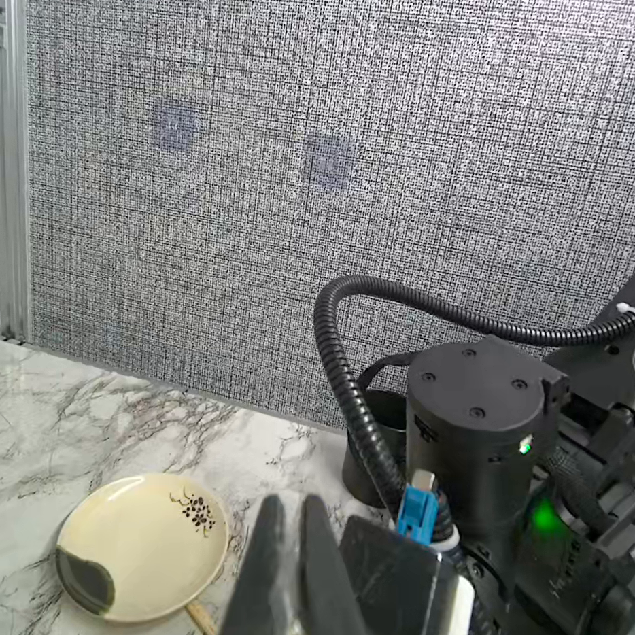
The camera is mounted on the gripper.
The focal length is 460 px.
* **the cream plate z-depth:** 40.4cm
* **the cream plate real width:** 14.2cm
